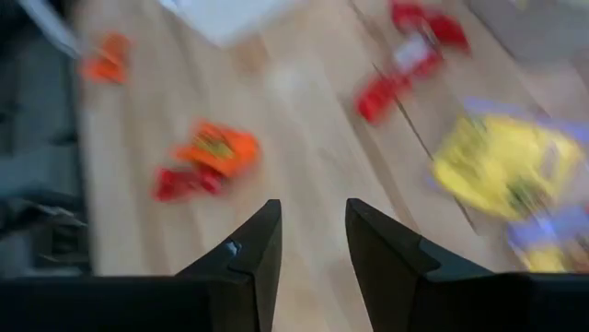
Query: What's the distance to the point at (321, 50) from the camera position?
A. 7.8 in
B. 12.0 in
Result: B
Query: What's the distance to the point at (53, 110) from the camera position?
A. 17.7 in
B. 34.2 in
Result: A
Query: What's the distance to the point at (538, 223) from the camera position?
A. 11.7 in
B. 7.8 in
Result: B
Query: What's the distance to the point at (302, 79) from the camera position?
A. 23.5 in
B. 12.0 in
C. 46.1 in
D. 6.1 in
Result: B
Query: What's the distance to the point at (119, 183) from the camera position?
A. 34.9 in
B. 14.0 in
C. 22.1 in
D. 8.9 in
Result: B
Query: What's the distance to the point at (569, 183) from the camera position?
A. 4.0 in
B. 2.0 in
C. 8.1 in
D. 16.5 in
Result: C
